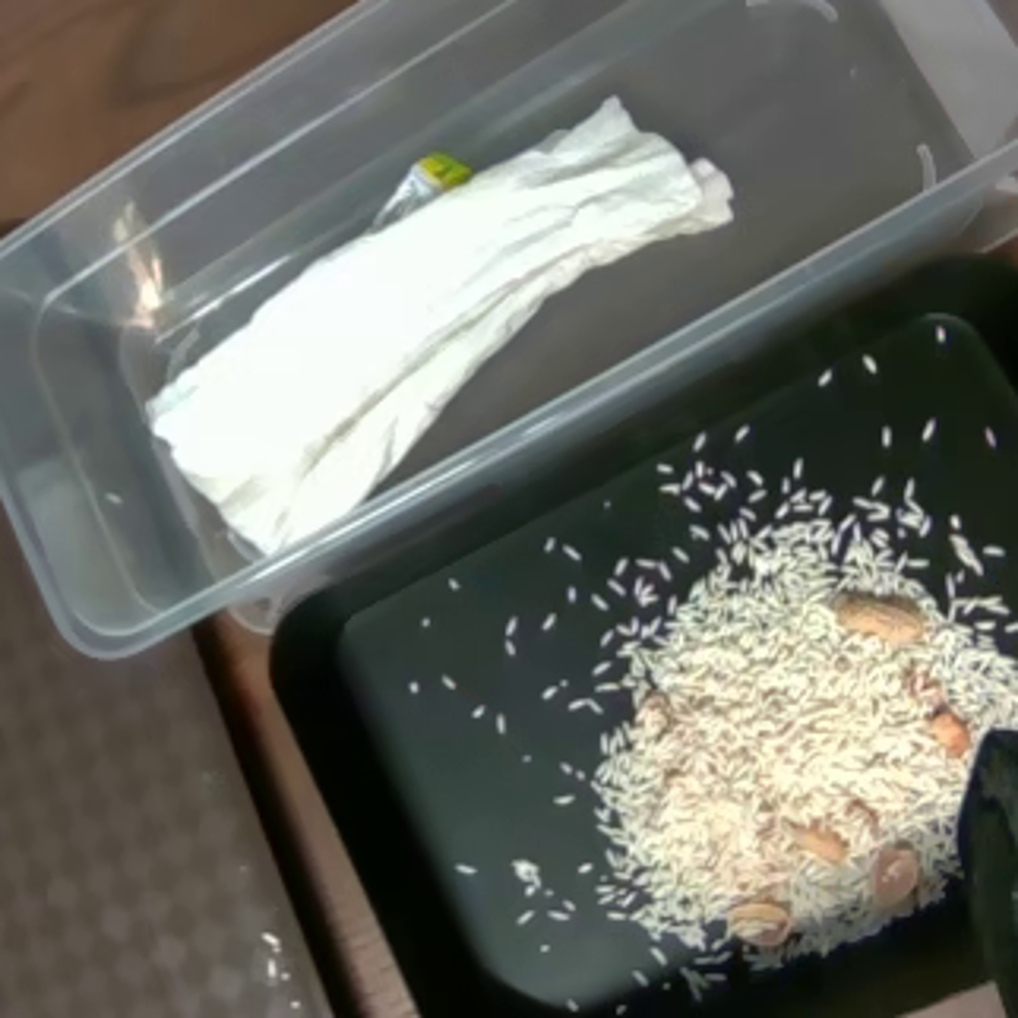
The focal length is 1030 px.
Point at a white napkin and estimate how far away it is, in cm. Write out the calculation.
Location: (295, 415)
Edges: (199, 488), (658, 136)
Apparent size = sqrt((658 - 199)^2 + (488 - 136)^2) = 578 px
Real size: about 19.5 cm
Distance from the camera = focal length * real size / apparent size = 1030 * 19.5 / 578 = 34.7 cm
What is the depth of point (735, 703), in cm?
34.0
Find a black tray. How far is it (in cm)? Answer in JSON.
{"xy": [441, 785], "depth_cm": 36.5}
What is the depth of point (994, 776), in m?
0.091
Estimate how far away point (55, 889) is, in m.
0.397
